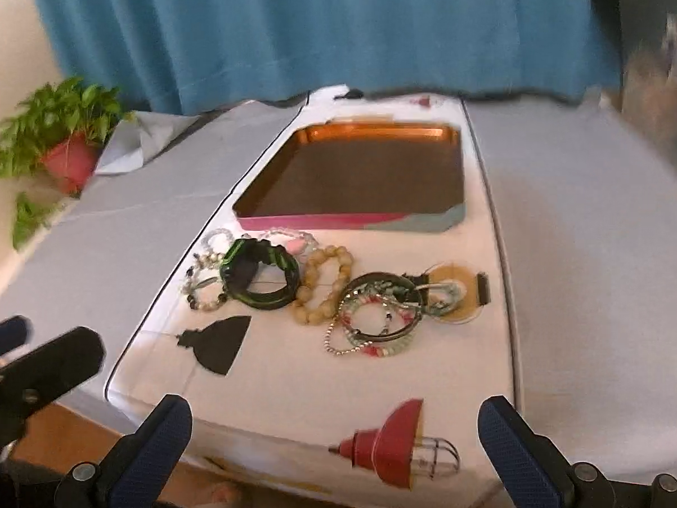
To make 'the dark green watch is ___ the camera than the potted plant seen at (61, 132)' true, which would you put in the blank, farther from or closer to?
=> closer to
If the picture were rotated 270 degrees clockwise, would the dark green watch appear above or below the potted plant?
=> above
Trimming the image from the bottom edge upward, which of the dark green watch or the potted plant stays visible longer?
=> the potted plant
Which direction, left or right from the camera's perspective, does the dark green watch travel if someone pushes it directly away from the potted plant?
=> right
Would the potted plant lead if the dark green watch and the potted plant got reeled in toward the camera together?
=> no
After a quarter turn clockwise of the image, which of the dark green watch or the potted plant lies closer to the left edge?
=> the dark green watch
